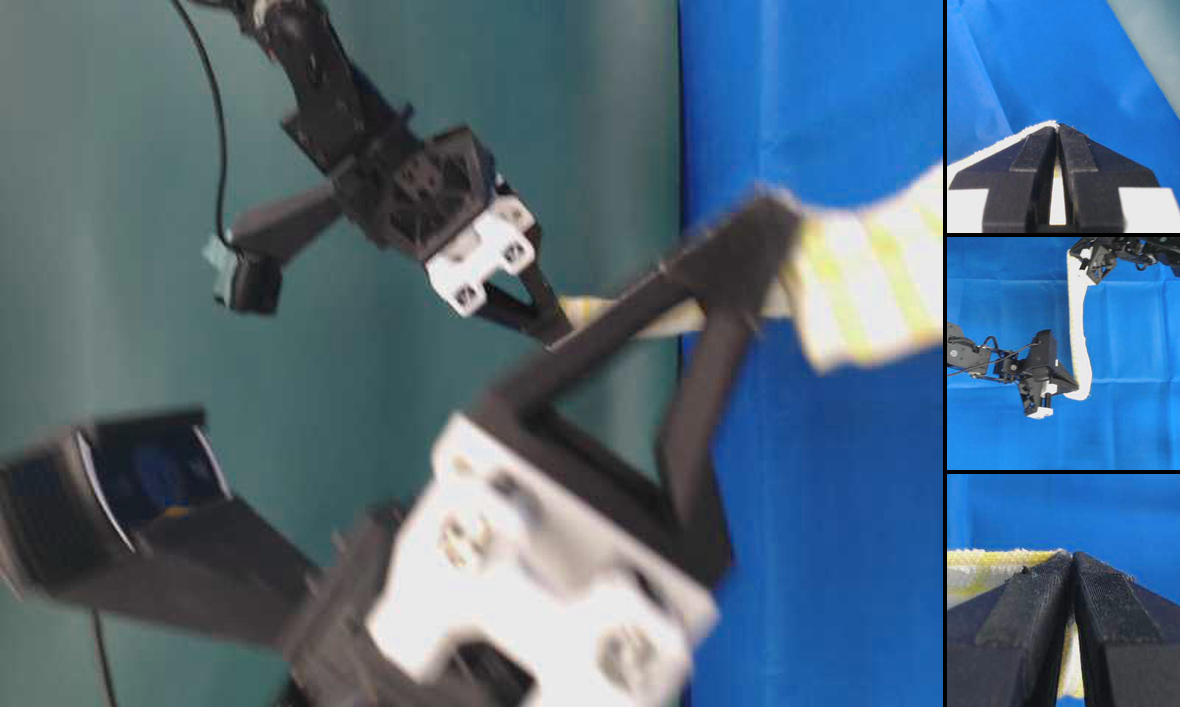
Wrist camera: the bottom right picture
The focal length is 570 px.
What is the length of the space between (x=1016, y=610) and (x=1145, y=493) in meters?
0.240

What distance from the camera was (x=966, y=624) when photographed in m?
0.090

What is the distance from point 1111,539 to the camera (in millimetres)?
308

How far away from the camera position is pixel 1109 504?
1.034ft

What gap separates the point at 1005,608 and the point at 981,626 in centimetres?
1.1

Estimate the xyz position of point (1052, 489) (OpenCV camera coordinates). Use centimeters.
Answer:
(-0.6, -5.6, 31.0)

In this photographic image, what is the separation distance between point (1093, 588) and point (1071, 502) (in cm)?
20.1

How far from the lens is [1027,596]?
0.108 meters

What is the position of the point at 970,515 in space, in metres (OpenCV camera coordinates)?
(-0.049, -0.039, 0.295)

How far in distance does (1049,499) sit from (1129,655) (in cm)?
23.9

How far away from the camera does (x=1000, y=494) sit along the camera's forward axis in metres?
0.302

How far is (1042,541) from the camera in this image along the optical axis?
29.8 centimetres

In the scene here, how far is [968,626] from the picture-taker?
89 mm

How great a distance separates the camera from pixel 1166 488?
0.328 meters

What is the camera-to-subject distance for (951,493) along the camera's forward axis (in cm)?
29.6

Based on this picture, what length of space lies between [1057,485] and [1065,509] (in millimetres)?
15

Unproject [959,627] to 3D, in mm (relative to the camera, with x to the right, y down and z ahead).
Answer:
(-16, 6, 89)
